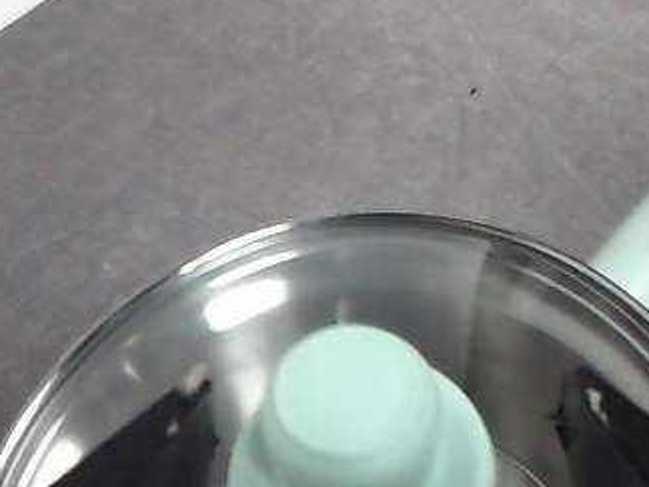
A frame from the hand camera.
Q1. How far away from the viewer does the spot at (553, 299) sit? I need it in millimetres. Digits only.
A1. 226

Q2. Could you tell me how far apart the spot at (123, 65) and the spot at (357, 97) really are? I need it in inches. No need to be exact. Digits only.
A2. 6

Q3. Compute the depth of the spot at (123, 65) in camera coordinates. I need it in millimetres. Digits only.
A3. 537

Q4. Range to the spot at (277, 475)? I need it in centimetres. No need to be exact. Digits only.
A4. 17

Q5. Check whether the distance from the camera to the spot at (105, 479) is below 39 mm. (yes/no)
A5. No

